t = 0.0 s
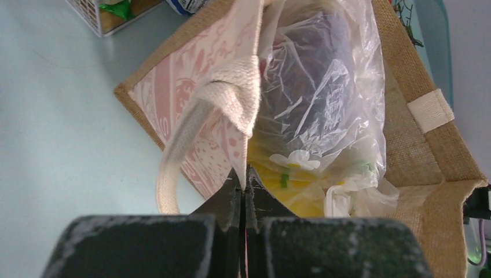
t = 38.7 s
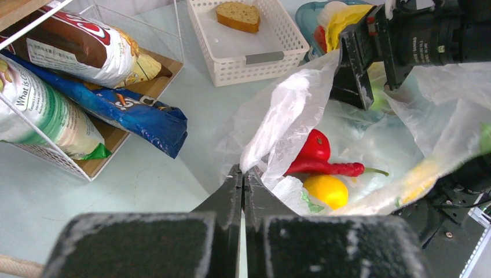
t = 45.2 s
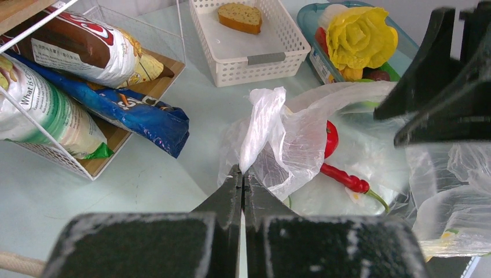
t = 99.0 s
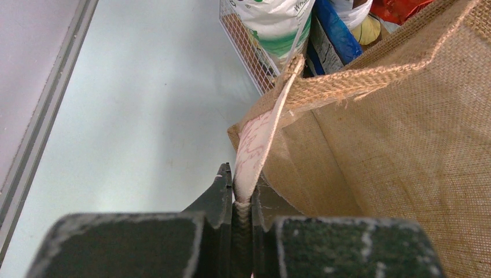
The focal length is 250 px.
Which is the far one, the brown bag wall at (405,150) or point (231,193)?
the brown bag wall at (405,150)

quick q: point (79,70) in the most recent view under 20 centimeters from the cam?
no

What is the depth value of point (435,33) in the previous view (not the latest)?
24.4 centimeters

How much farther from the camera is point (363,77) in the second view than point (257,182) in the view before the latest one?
16.4 centimeters

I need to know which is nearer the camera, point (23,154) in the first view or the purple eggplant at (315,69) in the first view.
the purple eggplant at (315,69) in the first view

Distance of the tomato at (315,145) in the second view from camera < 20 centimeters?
no

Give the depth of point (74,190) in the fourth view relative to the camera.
32.3 centimeters

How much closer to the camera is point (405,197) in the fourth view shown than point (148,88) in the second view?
21.3 centimeters

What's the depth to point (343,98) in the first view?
19.6 centimeters

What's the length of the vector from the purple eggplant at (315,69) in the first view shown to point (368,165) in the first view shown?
9.4 centimeters

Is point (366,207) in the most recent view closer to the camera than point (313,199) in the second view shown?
yes

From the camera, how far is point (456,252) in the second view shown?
40.9 centimeters

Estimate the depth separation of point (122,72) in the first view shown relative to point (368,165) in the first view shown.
13.5 centimeters

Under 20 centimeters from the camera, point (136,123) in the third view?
no

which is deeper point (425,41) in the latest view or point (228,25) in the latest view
point (228,25) in the latest view

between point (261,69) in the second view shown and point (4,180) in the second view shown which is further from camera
point (261,69) in the second view shown

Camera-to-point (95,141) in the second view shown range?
39.0 centimeters

